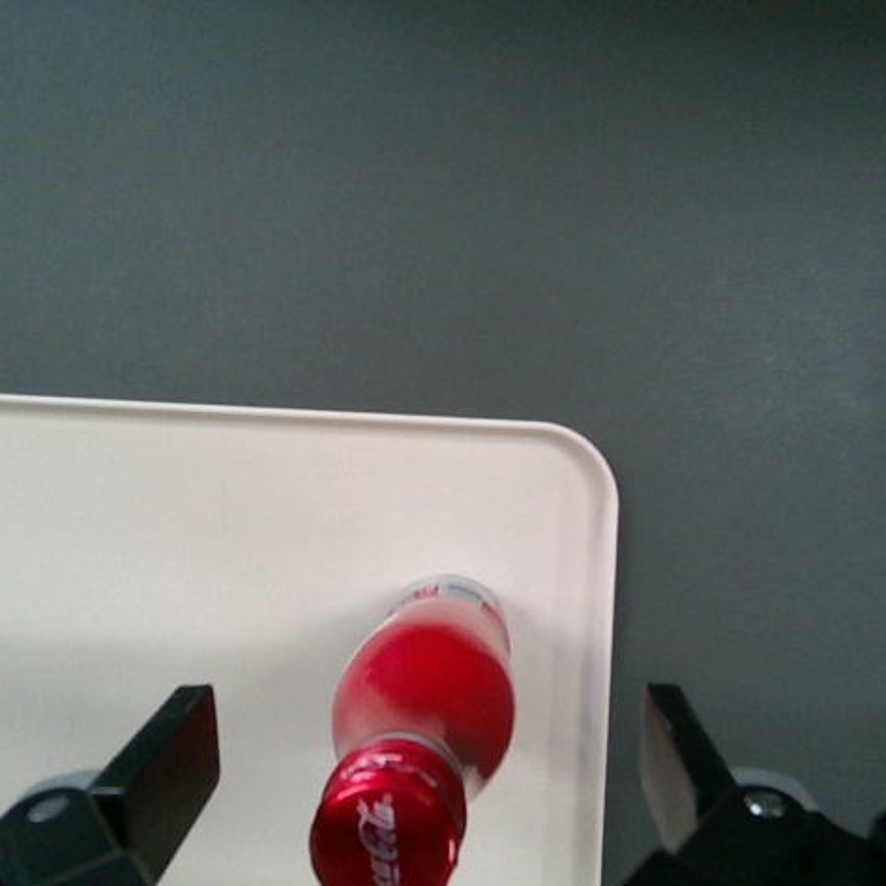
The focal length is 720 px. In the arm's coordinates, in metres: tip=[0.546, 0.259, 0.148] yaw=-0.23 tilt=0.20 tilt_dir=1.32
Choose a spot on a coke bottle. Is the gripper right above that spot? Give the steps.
Coke bottle: at (422, 740)
Spot straight below the gripper: (433, 655)
Offset right in the image ≈ 0.000 m
Offset up in the image ≈ -0.008 m
Image right, in the arm's axes = (cos(yaw), sin(yaw)) = (cos(-0.23), sin(-0.23)) = (0.974, -0.228)
Image up, in the arm's axes = (-sin(yaw), cos(yaw)) = (0.228, 0.974)
Move = offset right × image right + offset up × image up = 0.000 × (0.974, -0.228) + (-0.008) × (0.228, 0.974) = (-0.002, -0.008) m
New position = tip + move = (0.546, 0.259) + (-0.002, -0.008) = (0.544, 0.251) m
Distance to move = √((-0.002)² + (-0.008)²) = 0.008 m
Lined up (within 0.02 m)? 0.008 < 0.02, so yes
